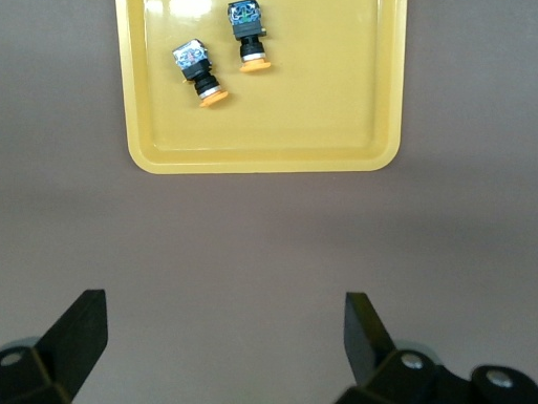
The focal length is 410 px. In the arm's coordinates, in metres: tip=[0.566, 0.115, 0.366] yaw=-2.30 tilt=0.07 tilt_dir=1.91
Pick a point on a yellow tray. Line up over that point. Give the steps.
Yellow tray: pixel (264, 158)
Going straight down, the gripper lands at: (255, 148)
Gap right in the image ≈ 0.013 m
Gap up in the image ≈ -0.011 m
Image right, in the arm's axes = (cos(yaw), sin(yaw)) = (cos(-2.30), sin(-2.30)) = (-0.666, -0.746)
Image up, in the arm's axes = (-sin(yaw), cos(yaw)) = (0.746, -0.666)
Move = gap right * image right + gap up * image up = 0.013 * (-0.666, -0.746) + (-0.011) * (0.746, -0.666) = (-0.017, -0.002) m
Goal = tip + move = (0.566, 0.115) + (-0.017, -0.002) = (0.549, 0.113) m
Distance to move = sqrt((-0.017)^2 + (-0.002)^2) = 0.017 m
Lined up already (within 0.02 m)? 0.017 < 0.02, so yes
